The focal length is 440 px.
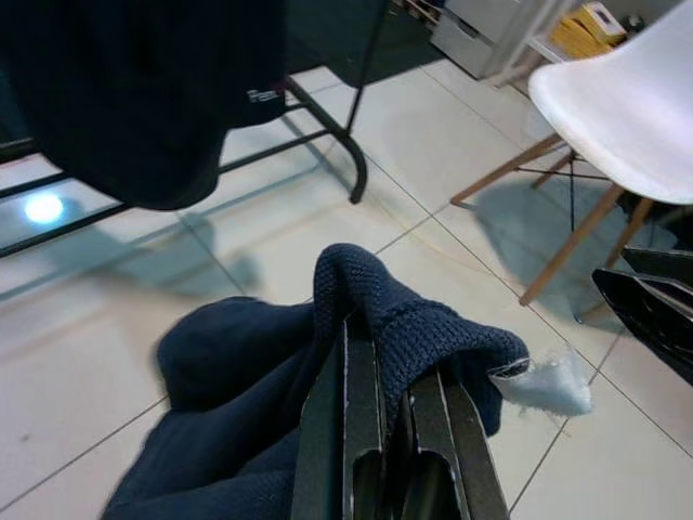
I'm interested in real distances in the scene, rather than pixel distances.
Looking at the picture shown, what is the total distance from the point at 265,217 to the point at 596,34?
1.279 metres

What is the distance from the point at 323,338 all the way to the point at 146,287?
83.2 cm

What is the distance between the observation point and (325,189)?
3.683ft

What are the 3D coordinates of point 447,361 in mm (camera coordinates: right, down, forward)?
(16, 18, 77)

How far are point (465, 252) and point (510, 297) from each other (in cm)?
16.0

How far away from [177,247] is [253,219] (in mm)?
180

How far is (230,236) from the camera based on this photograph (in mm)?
952

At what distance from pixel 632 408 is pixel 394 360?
1.209m

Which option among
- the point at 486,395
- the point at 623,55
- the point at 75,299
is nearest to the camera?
the point at 486,395

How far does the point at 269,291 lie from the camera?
90.7cm

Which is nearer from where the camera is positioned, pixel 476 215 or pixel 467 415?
pixel 467 415

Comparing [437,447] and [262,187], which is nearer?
[437,447]

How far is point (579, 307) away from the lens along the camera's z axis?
117.6 cm

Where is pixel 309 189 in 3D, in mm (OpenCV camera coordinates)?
(-116, -173, 1105)

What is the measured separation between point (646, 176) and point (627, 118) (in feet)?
0.602

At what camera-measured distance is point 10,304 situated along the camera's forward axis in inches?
30.06

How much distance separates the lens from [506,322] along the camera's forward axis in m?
1.067

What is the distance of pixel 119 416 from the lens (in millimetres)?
712

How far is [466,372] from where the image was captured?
8.8 cm

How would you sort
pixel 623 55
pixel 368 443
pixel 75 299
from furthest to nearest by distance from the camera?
pixel 623 55
pixel 75 299
pixel 368 443

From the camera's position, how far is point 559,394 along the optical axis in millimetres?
81

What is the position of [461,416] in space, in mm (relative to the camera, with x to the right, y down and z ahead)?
(17, 26, 71)

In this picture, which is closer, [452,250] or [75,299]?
[75,299]
